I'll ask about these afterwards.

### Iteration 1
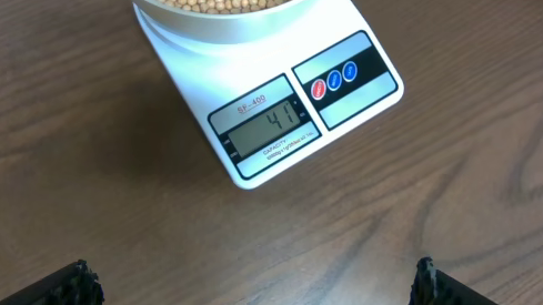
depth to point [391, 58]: 31.0 cm
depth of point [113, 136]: 27.5 cm
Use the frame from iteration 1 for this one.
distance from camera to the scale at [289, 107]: 27.2 cm

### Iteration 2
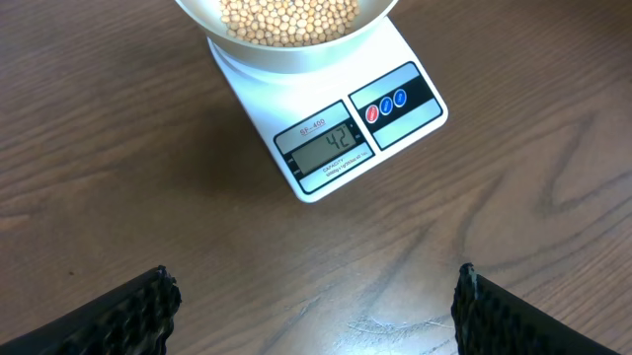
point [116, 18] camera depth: 30.0 cm
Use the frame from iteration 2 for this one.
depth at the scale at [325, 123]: 26.9 cm

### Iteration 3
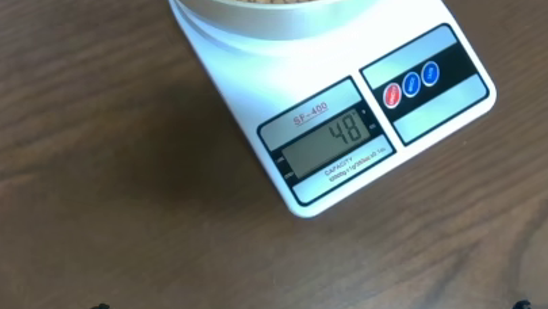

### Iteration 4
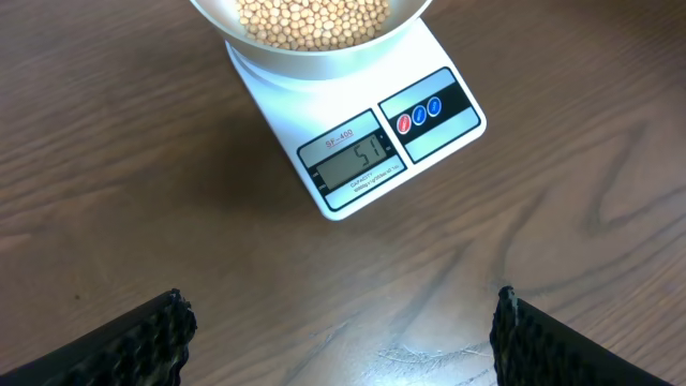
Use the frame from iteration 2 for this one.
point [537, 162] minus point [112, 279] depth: 3.9 cm
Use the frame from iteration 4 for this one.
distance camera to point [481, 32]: 31.7 cm
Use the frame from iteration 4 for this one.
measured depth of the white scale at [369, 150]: 27.0 cm
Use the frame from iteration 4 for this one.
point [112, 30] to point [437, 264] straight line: 33.9 cm
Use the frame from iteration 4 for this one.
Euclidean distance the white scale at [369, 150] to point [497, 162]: 11.3 cm
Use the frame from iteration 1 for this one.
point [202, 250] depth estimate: 26.2 cm
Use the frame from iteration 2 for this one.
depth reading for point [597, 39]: 32.3 cm
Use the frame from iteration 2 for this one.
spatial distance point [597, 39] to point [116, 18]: 47.7 cm
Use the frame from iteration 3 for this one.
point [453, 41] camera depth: 27.6 cm
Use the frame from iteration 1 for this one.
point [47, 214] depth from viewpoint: 25.7 cm
